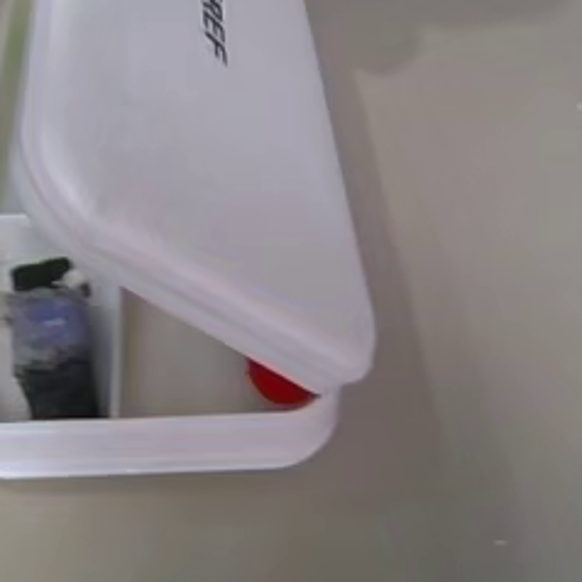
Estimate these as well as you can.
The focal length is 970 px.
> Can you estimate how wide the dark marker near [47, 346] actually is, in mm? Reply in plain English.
The real width of the dark marker near [47, 346] is roughly 18 millimeters.
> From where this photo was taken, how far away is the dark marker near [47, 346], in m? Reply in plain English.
Seen from the camera, the dark marker near [47, 346] lies at a depth of 0.21 meters.
